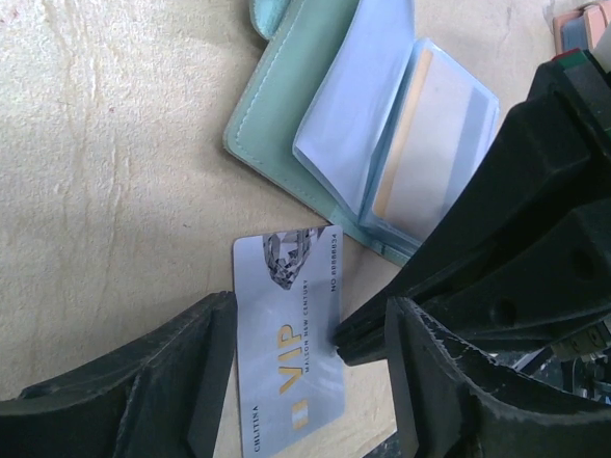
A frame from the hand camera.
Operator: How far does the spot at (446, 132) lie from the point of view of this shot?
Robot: 209 mm from the camera.
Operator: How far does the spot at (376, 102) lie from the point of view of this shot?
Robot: 181 mm from the camera.
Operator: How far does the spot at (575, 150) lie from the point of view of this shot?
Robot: 100 mm from the camera.
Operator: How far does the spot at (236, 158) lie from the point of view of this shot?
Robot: 158 mm from the camera.
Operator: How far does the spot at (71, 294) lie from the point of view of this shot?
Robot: 125 mm from the camera.
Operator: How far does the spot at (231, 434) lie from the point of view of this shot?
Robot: 161 mm from the camera.
